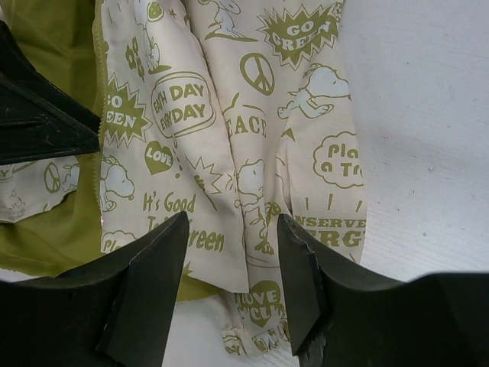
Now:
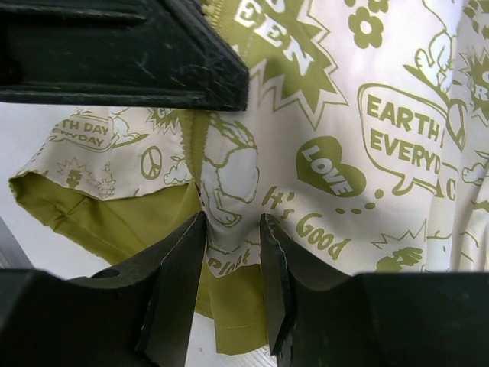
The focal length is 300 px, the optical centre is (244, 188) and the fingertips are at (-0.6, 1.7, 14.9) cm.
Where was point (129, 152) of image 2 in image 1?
[31, 174]
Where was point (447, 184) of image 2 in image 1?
[249, 121]
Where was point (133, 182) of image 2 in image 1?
[41, 199]
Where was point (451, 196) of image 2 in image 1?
[255, 129]
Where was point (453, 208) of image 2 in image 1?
[259, 139]
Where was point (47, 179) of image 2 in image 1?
out of view
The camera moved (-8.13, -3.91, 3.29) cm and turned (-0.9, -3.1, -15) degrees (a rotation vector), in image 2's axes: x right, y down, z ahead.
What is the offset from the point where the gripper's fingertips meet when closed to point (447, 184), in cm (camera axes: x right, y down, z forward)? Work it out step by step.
In image 1: (249, 121)
Lens distortion: small
Corrected for the turn = (249, 121) rotated by (0.9, 3.1, 15) degrees = (283, 122)
Shift in x = 283 - 447 = -164 px
Pixels from centre = 283 - 244 = 39 px
Depth = (focal length * move right - pixels from centre * move ahead) / shift = (300 * (-8.13) - 39 * 3.29) / (-164) = (-2439 - 128.31) / (-164) = -2567.31 / (-164) = 15.7 cm
Right of the camera = (x - centre x) * depth / focal length = (447 - 244) * 15.7 / 300 = 10.6 cm
Down from the camera = (y - centre y) * depth / focal length = (184 - 188) * 15.7 / 300 = -0.2 cm
Offset = (right, down, depth) - fingertips = (10.6, -0.2, 15.7) - (-0.6, 1.7, 14.9) = (11.2, -1.9, 0.8) cm
If I closed now, would that point be between the fingertips? no
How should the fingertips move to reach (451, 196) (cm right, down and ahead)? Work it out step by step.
In image 1: (255, 129)
Lens distortion: small
Corrected for the turn = (255, 129) rotated by (0.9, 3.1, 15) degrees = (287, 131)
Shift in x = 287 - 451 = -164 px
Pixels from centre = 287 - 244 = 43 px
Depth = (focal length * move right - pixels from centre * move ahead) / shift = (300 * (-8.13) - 43 * 3.29) / (-164) = (-2439 - 141.47) / (-164) = -2580.47 / (-164) = 15.7 cm
Right of the camera ~ 11.0 cm
Down from the camera ~ 0.4 cm
Offset = (right, down, depth) - fingertips = (11.0, 0.4, 15.7) - (-0.6, 1.7, 14.9) = (11.6, -1.3, 0.8) cm
If I closed now, would that point be between the fingertips? no
